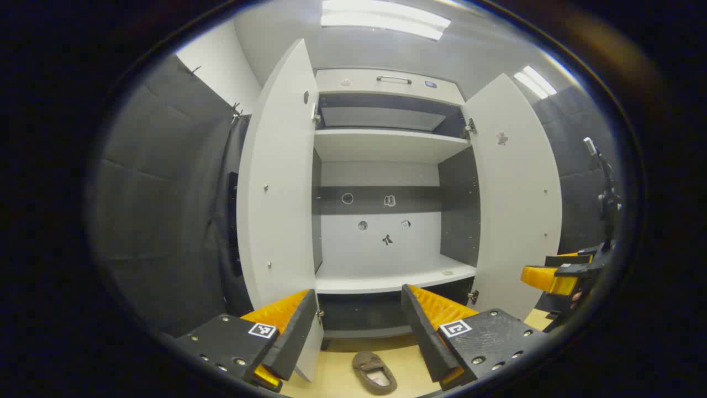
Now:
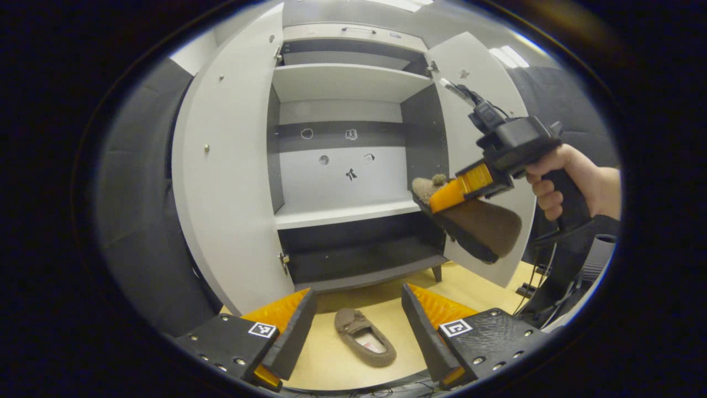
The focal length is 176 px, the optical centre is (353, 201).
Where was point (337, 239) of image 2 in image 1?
[368, 296]
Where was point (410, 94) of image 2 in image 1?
[448, 156]
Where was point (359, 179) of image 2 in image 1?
[395, 246]
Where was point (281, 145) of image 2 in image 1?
[323, 208]
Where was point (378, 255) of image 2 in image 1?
[403, 314]
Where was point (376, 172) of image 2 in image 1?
[412, 240]
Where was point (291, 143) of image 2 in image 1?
[333, 207]
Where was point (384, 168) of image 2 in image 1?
[419, 236]
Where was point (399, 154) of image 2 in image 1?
[434, 220]
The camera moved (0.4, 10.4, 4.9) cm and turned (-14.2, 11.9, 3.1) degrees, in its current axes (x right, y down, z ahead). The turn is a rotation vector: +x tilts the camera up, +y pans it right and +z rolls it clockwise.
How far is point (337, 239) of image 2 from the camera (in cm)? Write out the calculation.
Same point in image 1: (368, 296)
Lens distortion: too large to triangulate
Estimated depth ≈ 64.8 cm
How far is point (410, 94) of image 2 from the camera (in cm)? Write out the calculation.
Same point in image 1: (448, 156)
Lens distortion: too large to triangulate
Estimated depth ≈ 54.1 cm
